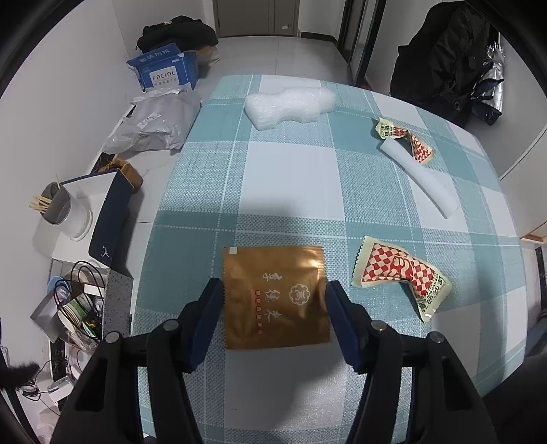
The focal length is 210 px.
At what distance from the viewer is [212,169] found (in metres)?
0.15

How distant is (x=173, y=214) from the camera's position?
138 millimetres

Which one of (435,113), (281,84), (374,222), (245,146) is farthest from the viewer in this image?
(435,113)

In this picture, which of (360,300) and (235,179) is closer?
(360,300)

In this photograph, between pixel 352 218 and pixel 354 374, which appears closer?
pixel 354 374

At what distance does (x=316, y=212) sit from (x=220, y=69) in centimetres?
141.5

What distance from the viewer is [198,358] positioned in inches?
2.73

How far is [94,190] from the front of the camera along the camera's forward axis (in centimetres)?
48.9

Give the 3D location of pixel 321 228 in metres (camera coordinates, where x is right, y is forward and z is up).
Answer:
(0.033, 0.139, 0.003)

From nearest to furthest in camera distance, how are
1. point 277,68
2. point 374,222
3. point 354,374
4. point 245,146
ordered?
point 354,374 → point 374,222 → point 245,146 → point 277,68

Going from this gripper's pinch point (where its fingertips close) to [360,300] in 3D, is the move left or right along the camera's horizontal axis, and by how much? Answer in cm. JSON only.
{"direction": "right", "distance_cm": 5.6}

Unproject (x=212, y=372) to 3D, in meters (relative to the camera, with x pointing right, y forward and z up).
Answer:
(-0.036, 0.101, -0.082)

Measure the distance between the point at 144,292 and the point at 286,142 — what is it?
0.524 feet

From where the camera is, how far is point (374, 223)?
0.14 meters

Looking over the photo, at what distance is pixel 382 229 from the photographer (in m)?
0.14

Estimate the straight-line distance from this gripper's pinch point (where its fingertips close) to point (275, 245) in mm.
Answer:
27

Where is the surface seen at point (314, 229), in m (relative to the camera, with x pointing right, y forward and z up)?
(0.027, 0.139, 0.003)

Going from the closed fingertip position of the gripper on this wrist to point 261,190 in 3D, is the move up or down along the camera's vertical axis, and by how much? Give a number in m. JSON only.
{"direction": "up", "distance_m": 0.065}

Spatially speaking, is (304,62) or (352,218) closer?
(352,218)

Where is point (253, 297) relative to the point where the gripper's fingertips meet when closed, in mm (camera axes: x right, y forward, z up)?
(-11, -12, -3)

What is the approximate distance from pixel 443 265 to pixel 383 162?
0.11 metres

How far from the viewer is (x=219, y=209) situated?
14.1 cm

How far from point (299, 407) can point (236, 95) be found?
28.5cm

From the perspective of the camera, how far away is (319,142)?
0.17 meters

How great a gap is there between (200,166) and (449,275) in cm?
22.4

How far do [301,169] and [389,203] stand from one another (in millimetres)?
76

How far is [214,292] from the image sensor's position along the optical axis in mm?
101
